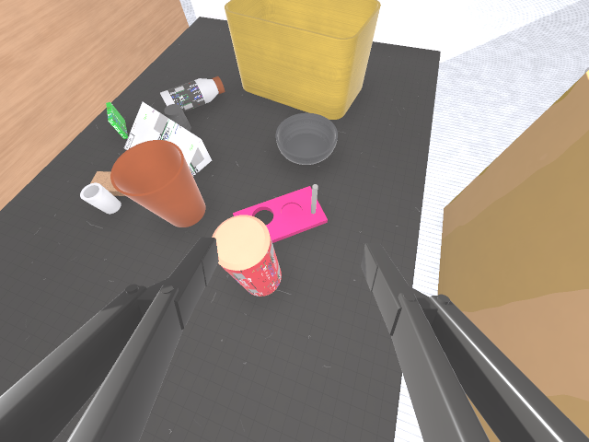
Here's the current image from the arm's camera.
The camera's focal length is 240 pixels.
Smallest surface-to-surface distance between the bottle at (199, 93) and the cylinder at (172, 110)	0.017 m
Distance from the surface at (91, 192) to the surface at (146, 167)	0.117 m
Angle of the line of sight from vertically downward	27 degrees
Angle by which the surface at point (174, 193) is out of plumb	7 degrees
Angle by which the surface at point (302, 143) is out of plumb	90 degrees
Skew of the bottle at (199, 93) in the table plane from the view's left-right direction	31 degrees
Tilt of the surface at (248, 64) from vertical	0 degrees
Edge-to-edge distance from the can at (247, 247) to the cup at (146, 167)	0.098 m
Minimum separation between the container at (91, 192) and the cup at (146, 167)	0.074 m
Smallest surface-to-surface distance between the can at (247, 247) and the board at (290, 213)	0.015 m
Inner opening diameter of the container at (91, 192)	0.022 m
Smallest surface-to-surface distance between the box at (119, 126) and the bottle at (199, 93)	0.088 m
